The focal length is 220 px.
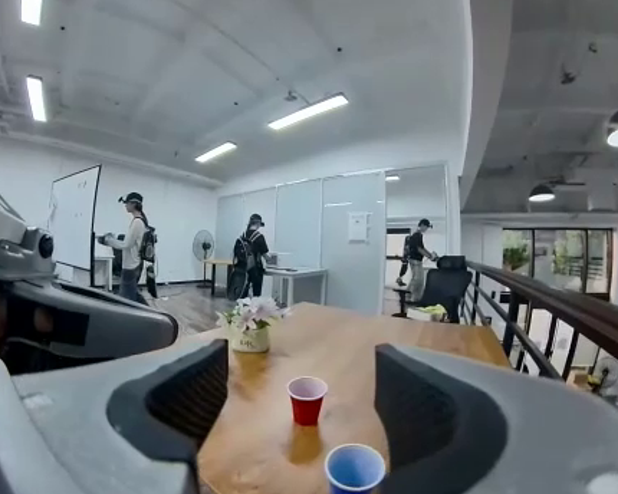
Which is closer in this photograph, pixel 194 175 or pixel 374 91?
pixel 374 91

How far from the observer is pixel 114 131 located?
3.09 meters

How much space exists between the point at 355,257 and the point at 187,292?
12.119 ft

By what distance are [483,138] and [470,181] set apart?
1428 millimetres

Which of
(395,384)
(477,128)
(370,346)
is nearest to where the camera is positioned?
(395,384)

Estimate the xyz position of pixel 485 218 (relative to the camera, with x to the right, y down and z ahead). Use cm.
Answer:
(433.9, -63.9, 451.9)

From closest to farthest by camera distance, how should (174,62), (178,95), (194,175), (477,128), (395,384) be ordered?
(395,384)
(477,128)
(174,62)
(178,95)
(194,175)

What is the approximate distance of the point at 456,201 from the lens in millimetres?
2769

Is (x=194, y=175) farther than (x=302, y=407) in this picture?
Yes

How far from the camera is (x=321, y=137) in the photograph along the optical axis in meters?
3.94

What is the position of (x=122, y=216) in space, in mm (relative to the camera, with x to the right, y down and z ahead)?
(-3959, -623, 3674)

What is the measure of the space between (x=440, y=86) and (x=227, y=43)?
10.185 feet

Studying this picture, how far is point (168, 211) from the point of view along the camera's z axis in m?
4.58

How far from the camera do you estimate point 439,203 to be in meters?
3.32

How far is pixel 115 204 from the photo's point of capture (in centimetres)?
353.3

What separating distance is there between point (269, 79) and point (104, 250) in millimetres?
4449

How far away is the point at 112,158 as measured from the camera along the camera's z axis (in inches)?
126.89

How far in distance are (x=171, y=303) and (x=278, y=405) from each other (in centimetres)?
392.2

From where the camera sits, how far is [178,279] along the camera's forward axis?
15.721ft

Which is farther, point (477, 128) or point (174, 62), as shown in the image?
point (174, 62)

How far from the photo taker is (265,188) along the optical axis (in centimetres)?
474.1

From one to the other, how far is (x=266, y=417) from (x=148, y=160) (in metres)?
5.43

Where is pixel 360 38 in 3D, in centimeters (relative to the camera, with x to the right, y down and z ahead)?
(67.3, -257.3, 199.0)
